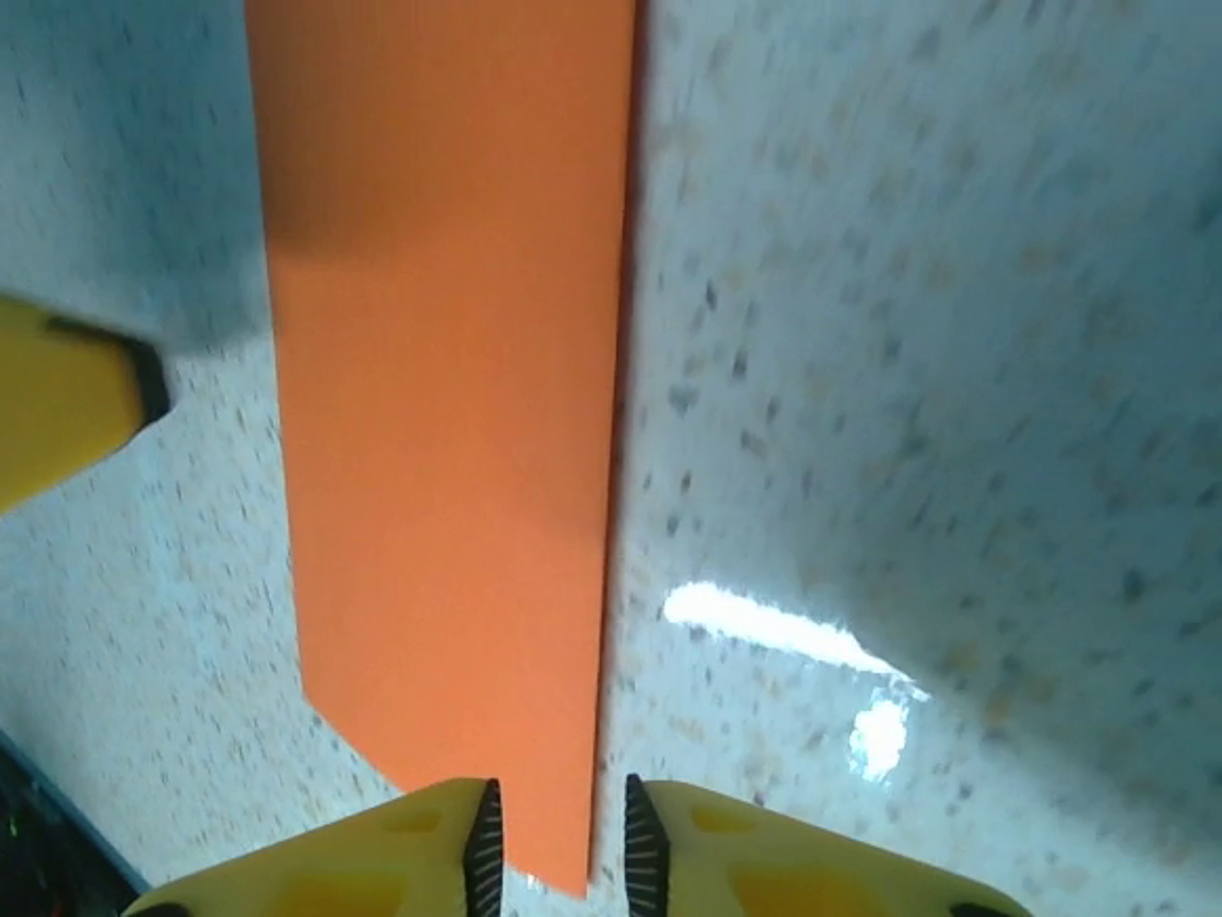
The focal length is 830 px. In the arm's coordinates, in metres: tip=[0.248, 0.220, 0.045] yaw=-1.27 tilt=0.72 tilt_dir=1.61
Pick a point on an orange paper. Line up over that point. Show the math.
Orange paper: at (444, 137)
Where the gripper would land: (736, 688)
Error right in the picture: about -0.055 m
Error up in the picture: about 0.081 m
Picture right, in the arm's axes = (cos(yaw), sin(yaw)) = (cos(-1.27), sin(-1.27)) = (0.296, -0.955)
Picture up, in the arm's axes = (-sin(yaw), cos(yaw)) = (0.955, 0.296)
Move = error right * picture right + error up * picture up = -0.055 * (0.296, -0.955) + 0.081 * (0.955, 0.296) = (0.061, 0.077) m
Goal = tip + move = (0.248, 0.220) + (0.061, 0.077) = (0.309, 0.297) m
Distance to move = sqrt(0.061^2 + 0.077^2) = 0.098 m
Lined up before the move (within 0.02 m)? 0.098 >= 0.02, so no
